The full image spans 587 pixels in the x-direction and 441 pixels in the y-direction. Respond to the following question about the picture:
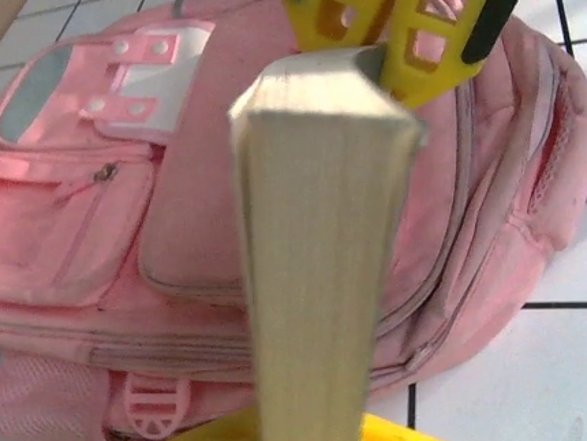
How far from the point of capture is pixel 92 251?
0.307 metres

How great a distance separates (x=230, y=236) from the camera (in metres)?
0.286

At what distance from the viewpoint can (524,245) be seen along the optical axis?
0.260m

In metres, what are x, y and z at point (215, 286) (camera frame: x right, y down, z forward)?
(-0.040, 0.033, 0.272)

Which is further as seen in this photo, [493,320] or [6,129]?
[6,129]

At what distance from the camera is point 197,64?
0.381 metres

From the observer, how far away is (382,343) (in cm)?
25.2

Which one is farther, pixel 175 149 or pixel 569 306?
pixel 175 149

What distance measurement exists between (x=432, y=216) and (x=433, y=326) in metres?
0.054

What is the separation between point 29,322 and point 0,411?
4.8 cm

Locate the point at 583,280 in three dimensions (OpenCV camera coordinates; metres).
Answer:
(0.150, 0.031, 0.279)

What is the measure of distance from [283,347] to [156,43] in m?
0.404

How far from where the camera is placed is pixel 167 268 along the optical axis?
0.286m

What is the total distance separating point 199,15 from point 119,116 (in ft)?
0.400

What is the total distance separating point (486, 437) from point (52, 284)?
24.1cm

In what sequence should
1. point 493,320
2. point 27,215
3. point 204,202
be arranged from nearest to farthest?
point 493,320
point 204,202
point 27,215

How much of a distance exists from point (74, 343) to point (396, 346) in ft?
0.542

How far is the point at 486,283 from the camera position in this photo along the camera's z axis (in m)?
0.249

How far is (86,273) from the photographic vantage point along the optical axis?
296 mm

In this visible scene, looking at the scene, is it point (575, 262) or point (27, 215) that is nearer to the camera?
point (575, 262)

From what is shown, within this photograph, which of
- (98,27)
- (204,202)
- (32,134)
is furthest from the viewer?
(98,27)

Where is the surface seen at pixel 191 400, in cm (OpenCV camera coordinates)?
(-5.1, 9.1, 26.8)

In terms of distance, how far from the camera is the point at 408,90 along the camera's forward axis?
0.478 ft
